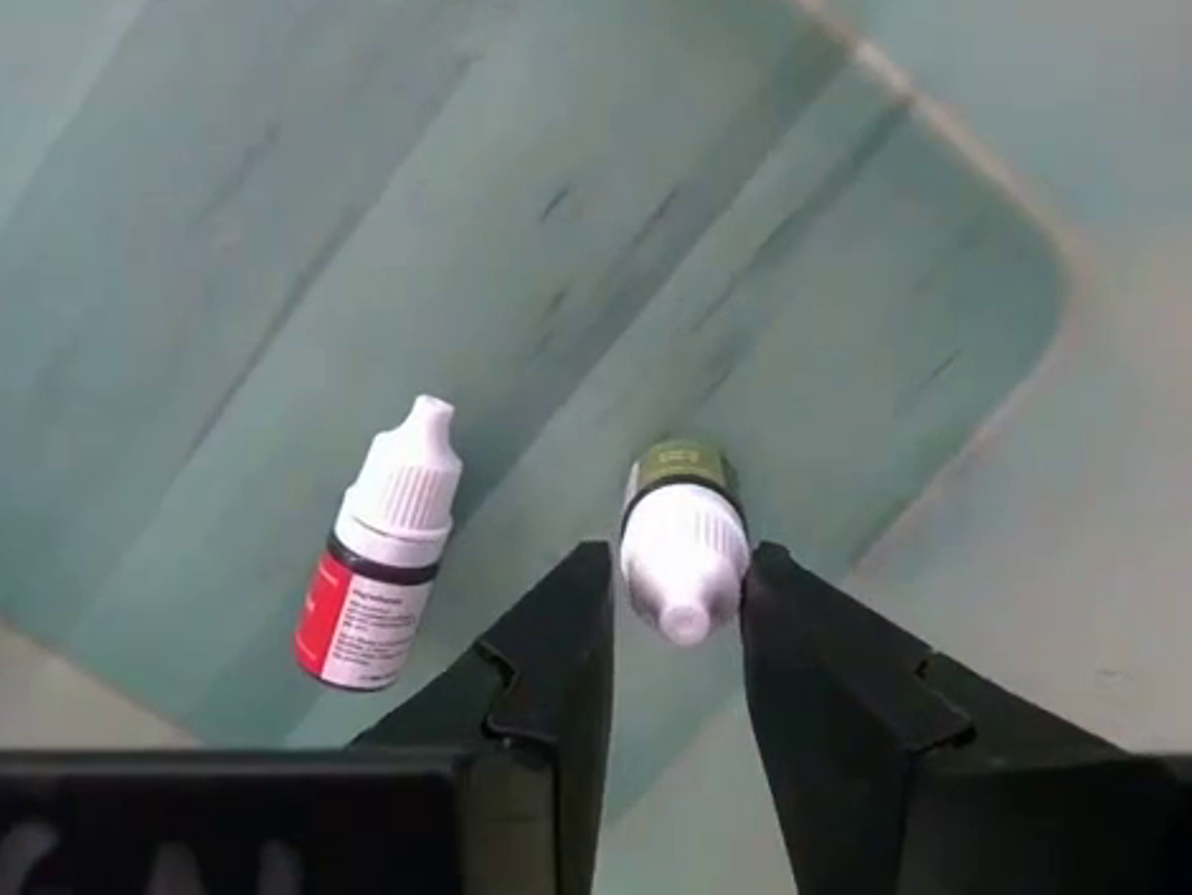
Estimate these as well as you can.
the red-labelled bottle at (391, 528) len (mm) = 48
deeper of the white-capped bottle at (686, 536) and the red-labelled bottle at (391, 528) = red-labelled bottle
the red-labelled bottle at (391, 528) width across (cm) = 1.6
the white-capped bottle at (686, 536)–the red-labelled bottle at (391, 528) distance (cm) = 4.7
